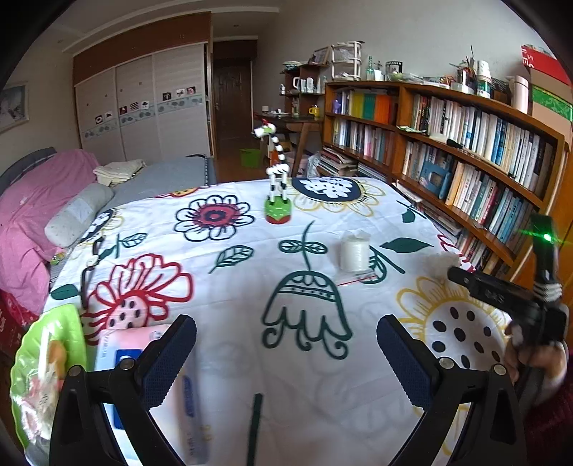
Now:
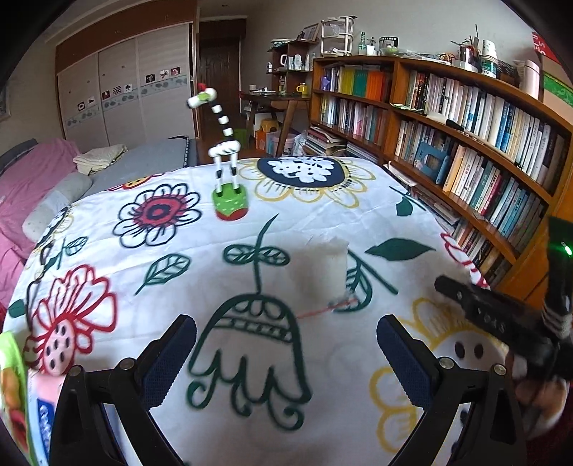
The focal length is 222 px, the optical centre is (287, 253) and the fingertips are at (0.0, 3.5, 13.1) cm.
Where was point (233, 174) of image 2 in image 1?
[283, 188]
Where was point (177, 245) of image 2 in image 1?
[239, 240]
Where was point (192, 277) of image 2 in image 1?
[257, 261]
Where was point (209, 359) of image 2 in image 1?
[277, 313]
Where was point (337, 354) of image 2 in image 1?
[366, 308]
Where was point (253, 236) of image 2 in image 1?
[299, 234]
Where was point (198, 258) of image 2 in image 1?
[259, 248]
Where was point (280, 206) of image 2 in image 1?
[315, 215]
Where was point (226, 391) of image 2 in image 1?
[292, 333]
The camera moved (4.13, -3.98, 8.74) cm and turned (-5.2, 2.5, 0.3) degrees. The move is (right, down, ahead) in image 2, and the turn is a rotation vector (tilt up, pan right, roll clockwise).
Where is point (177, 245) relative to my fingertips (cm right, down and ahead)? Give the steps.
Match in image 1: (239, 240)
Lens distortion: too large to triangulate
Estimated depth ≈ 23.4 cm
Right of the camera ≈ -12.7 cm
Down from the camera ≈ -0.9 cm
Offset = (right, down, depth) − fingertips = (-12.7, -0.9, 23.4) − (0.0, 3.5, 13.1) = (-12.7, -4.4, 10.3) cm
Between the fingers? no
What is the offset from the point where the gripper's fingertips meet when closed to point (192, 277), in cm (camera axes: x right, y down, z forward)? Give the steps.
Match in image 1: (257, 261)
Lens distortion: too large to triangulate
Estimated depth ≈ 20.6 cm
Right of the camera ≈ -9.5 cm
Down from the camera ≈ 2.4 cm
Offset = (right, down, depth) − fingertips = (-9.5, 2.4, 20.6) − (0.0, 3.5, 13.1) = (-9.5, -1.1, 7.5) cm
Between the fingers? no
